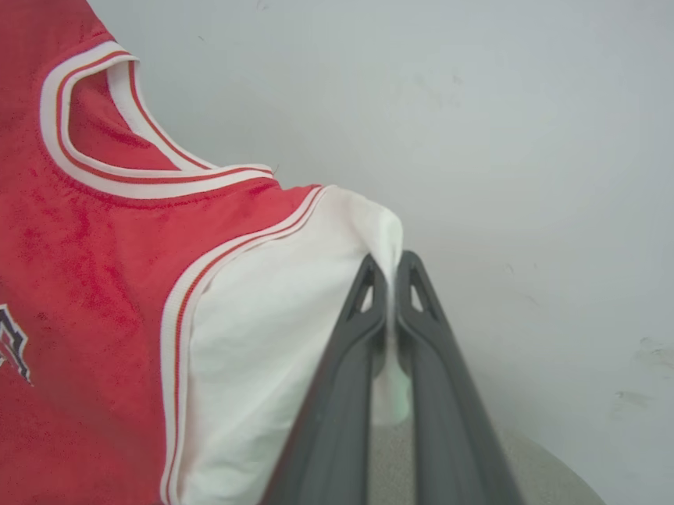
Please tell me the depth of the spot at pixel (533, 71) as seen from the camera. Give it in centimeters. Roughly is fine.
Depth: 40 centimeters.
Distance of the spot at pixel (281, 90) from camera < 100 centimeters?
Yes.
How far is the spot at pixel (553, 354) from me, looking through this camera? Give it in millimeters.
About 562 millimeters.
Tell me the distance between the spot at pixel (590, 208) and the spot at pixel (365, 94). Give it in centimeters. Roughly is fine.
Around 33 centimeters.
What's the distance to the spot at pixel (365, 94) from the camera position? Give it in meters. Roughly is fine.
That's 0.52 meters.
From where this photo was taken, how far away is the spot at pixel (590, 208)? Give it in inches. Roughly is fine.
Roughly 17 inches.
